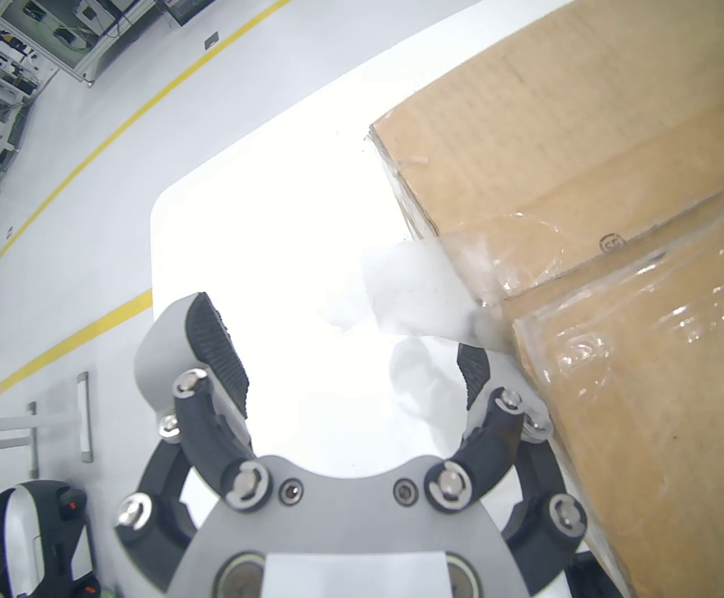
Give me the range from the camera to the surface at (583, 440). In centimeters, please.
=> Around 8.6 centimeters.
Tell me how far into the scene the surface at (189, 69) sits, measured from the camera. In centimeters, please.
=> 162.6 centimeters from the camera.
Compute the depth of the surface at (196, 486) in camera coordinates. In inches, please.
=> Its depth is about 12.8 inches.
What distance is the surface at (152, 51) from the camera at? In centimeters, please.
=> Close to 188.0 centimeters.
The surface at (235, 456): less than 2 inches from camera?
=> Nope.
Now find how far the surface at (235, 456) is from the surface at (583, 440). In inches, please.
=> My estimate is 4.3 inches.
